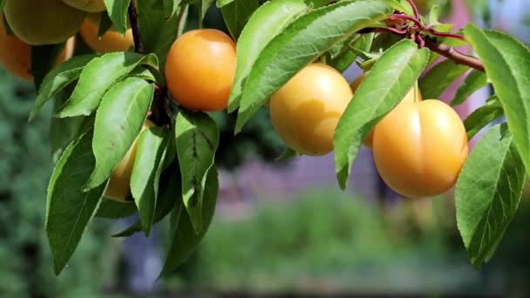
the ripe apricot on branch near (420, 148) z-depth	56 cm
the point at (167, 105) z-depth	60 cm
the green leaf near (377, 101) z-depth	53 cm
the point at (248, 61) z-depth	53 cm
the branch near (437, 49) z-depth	58 cm
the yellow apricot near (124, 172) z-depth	60 cm
